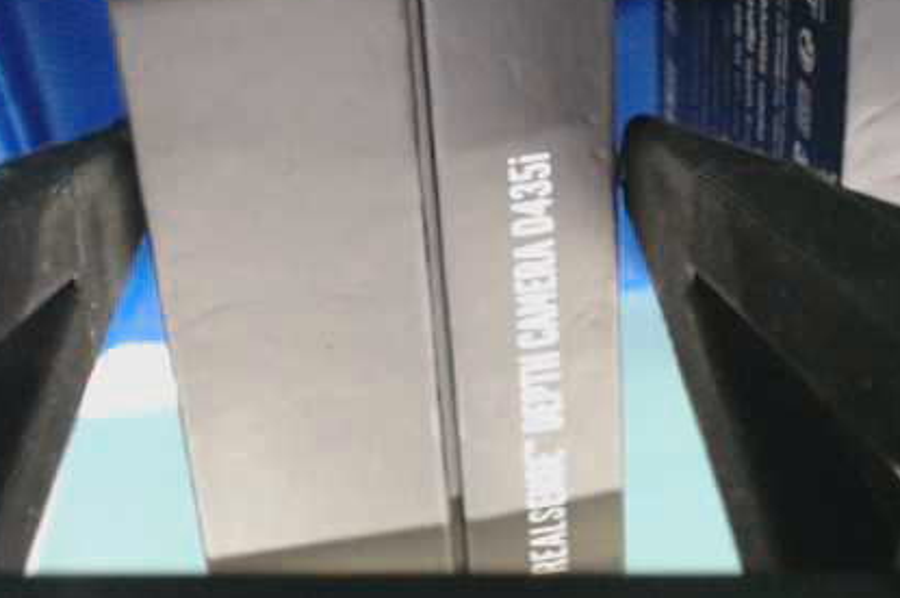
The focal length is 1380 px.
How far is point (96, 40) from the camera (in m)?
0.214
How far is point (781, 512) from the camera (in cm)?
12.4
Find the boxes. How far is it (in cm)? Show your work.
Location: (345, 66)
Endpoints: (127, 88), (614, 75)
Span in pixels = √((614 - 127)² + (88 - 75)²) = 487 px
True span ≈ 5.2 cm
Depth = focal length · true span / span in pixels = 1380 · 5.2 / 487 = 14.7 cm
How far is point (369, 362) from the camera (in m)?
0.161
